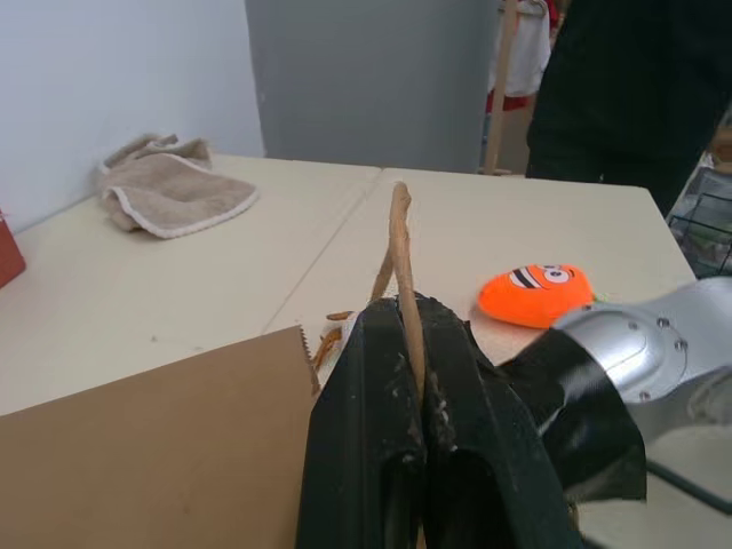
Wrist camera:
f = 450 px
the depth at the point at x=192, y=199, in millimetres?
604 millimetres

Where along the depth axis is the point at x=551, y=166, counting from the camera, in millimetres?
921 millimetres

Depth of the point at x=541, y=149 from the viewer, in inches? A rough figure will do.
36 inches

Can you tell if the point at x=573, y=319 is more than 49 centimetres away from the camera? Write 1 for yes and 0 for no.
0

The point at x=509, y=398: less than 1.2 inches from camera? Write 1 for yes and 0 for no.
0

